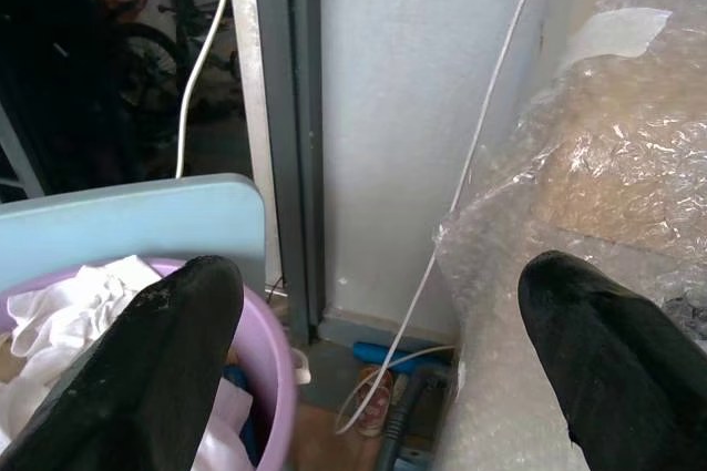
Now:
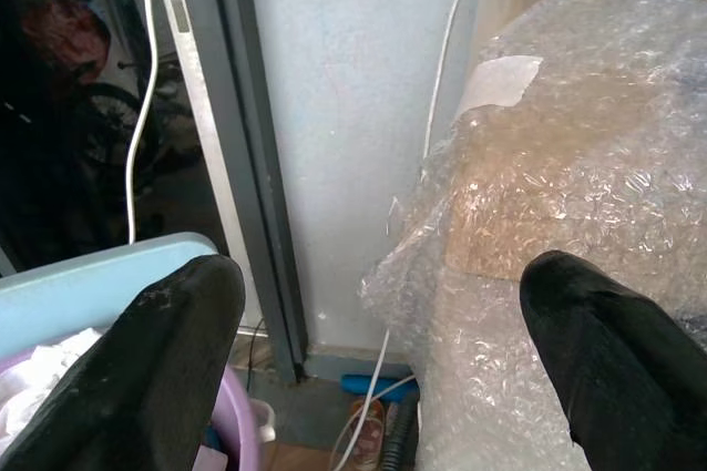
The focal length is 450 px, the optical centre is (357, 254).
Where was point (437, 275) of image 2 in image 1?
[521, 227]
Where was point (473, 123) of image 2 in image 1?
[587, 73]
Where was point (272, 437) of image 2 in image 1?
[307, 380]
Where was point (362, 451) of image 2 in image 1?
[367, 417]
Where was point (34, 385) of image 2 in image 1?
[78, 303]
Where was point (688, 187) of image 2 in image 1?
out of view
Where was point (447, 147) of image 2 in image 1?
[553, 96]
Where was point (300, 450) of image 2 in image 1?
[307, 408]
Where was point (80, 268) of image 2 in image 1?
[128, 195]
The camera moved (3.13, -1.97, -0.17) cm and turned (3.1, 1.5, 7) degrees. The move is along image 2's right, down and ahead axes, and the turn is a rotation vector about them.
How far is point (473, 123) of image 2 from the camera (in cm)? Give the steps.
Match in image 1: (587, 73)
Lens distortion: small
Without the rotation = (587, 73) rotated by (-3.1, -1.5, -7) degrees = (546, 78)
Shift in x = 546 - 473 = 73 px
Pixels from centre = 546 - 357 = 189 px
Depth = (focal length * move right - pixels from centre * move ahead) / shift = (450 * 3.13 - 189 * (-0.17)) / 73 = (1408.5 - (-32.13)) / 73 = 1440.63 / 73 = 19.7 cm
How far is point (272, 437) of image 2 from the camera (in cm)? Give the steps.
Match in image 1: (307, 380)
Lens distortion: small
Without the rotation = (307, 380) rotated by (-3.1, -1.5, -7) degrees = (312, 413)
Shift in x = 312 - 272 = 40 px
Pixels from centre = 312 - 357 = -45 px
Depth = (focal length * move right - pixels from centre * move ahead) / shift = (450 * 3.13 - (-45) * (-0.17)) / 40 = (1408.5 - 7.65) / 40 = 1400.85 / 40 = 35.0 cm
